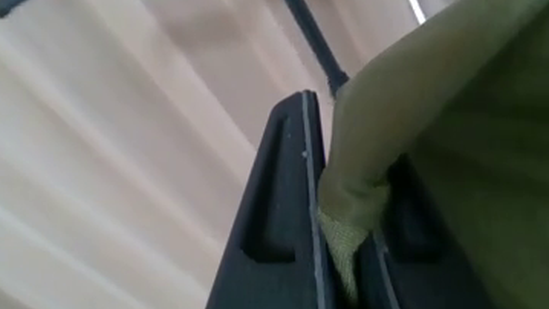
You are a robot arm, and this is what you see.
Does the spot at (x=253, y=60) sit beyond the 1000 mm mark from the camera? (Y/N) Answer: N
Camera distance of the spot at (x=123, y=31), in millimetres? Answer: 755 mm
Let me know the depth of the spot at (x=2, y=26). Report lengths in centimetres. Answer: 75.1 cm
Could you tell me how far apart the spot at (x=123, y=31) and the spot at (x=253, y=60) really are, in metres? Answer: 0.204 m
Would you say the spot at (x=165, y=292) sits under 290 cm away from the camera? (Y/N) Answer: Y
